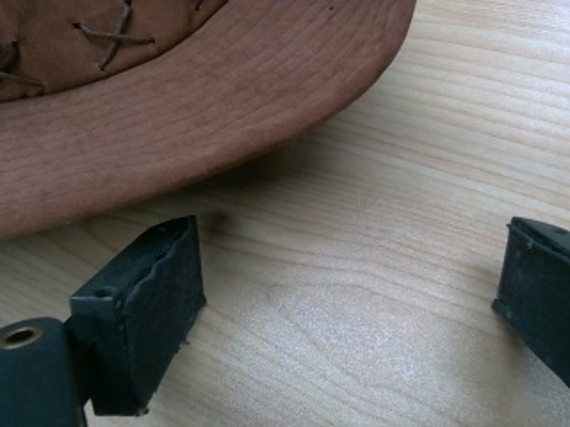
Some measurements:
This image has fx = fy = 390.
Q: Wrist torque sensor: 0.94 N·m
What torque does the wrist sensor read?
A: 0.94 N·m
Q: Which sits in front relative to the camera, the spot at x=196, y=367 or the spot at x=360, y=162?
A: spot at x=196, y=367
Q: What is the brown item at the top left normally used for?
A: It is worn on the head, often to keep the sun off.
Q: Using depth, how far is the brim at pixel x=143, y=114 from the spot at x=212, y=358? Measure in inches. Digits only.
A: 2.9
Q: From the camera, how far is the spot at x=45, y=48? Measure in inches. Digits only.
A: 5.1
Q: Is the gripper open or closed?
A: It is open.
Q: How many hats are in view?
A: There is one hat in view.
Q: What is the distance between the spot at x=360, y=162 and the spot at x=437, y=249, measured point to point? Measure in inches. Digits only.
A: 1.5
